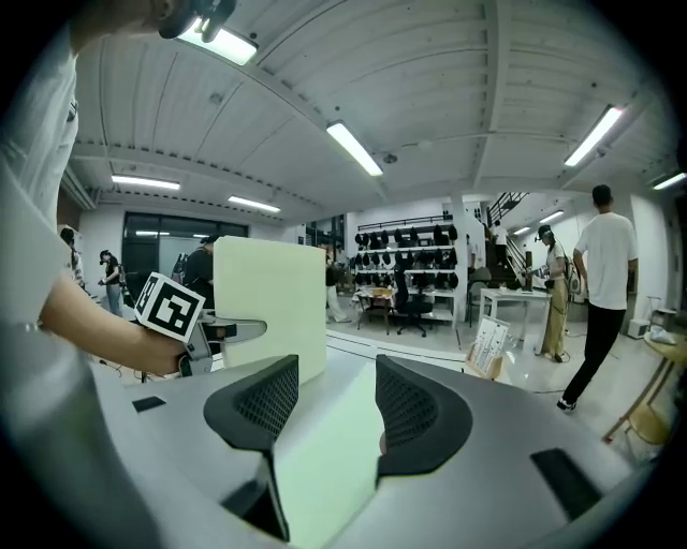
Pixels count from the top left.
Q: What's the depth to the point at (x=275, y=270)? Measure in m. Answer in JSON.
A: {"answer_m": 0.29}
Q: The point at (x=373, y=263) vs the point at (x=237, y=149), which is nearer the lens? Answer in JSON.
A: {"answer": "point at (x=237, y=149)"}
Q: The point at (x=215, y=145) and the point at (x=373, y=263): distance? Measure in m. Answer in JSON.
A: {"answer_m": 3.42}
